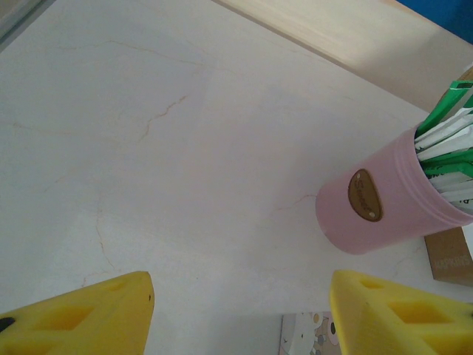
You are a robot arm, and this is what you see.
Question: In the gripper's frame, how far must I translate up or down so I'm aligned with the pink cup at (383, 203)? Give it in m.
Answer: The up/down offset of the pink cup at (383, 203) from the tool axis, in the end effector's frame, is 0.075 meters down.

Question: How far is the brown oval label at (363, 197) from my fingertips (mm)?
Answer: 249 millimeters from the fingertips.

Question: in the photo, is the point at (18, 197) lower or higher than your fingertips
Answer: In the photo, the point at (18, 197) appears higher than the fingertips.

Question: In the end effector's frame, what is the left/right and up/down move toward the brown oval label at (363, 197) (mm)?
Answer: You'd move 130 millimeters to the right and 79 millimeters down.

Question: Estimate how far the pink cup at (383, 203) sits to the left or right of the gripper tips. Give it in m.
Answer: That's 0.142 meters to the right.

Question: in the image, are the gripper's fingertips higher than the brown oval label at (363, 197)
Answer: No.

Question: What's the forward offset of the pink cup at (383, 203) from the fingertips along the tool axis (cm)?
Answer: Approx. 17.8 centimeters.

